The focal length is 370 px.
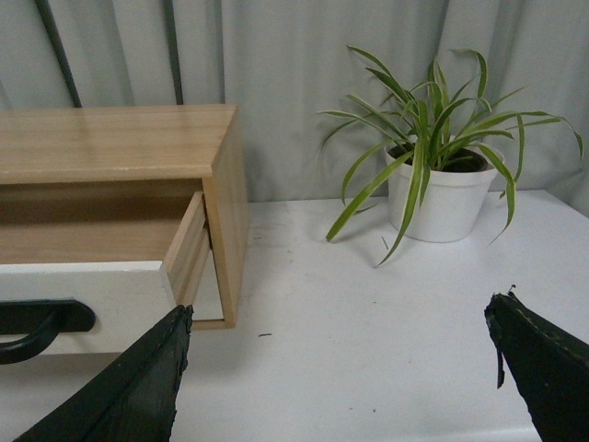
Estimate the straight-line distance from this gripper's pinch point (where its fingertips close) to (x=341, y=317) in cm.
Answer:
36.6

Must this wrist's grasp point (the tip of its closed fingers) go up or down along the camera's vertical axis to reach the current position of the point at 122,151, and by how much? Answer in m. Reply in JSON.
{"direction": "up", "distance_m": 0.097}

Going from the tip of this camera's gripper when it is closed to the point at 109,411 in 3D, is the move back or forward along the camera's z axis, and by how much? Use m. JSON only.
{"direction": "back", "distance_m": 0.036}

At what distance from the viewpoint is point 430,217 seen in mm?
557

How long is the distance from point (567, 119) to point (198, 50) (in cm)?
62.0

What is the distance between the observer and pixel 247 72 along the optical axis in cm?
57.5

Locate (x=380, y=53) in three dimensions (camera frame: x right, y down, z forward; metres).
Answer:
(0.135, -0.270, 0.574)

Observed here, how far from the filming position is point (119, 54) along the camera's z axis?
55.1 centimetres

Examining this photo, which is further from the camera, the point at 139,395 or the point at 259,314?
the point at 259,314

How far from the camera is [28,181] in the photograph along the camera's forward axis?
1.070 ft

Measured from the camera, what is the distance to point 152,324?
0.813ft

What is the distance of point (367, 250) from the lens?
22.53 inches

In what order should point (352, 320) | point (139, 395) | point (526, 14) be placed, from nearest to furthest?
point (139, 395) < point (352, 320) < point (526, 14)

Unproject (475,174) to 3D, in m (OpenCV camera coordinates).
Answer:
(0.249, -0.070, 0.504)

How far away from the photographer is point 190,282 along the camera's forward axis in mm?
296

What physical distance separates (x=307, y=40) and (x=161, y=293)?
1.548ft

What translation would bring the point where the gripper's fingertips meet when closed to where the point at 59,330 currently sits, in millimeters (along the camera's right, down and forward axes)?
(-160, 45, 134)

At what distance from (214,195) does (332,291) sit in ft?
0.75

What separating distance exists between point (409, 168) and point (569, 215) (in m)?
0.35

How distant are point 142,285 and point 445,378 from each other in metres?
0.31

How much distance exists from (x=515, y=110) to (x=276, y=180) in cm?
42.7

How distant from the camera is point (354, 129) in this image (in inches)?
24.99

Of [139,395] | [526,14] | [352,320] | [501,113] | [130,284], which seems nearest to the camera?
[139,395]

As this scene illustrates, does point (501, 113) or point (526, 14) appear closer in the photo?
point (526, 14)

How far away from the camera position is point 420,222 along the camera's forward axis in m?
0.57

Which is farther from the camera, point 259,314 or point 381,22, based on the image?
point 381,22

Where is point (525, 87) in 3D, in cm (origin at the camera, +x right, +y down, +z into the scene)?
(37.3, -22.3, 58.8)
